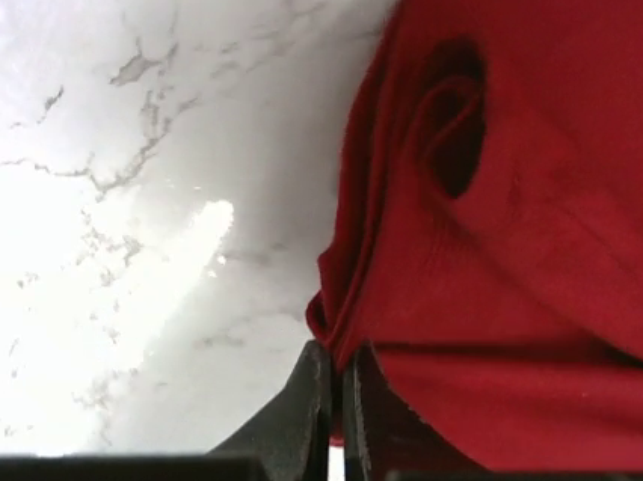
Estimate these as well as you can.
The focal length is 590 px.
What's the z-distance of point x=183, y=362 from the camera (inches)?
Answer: I'd say 8.1 inches.
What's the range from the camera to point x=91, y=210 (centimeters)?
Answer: 17.3 centimeters, roughly.
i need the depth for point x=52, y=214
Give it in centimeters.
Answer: It's roughly 17.1 centimeters from the lens.
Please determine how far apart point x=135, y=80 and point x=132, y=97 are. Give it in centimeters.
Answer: Somewhere around 0.5 centimeters.
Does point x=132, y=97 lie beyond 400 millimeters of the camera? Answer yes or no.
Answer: No.
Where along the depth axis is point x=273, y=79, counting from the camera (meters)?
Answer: It's roughly 0.172 meters from the lens.
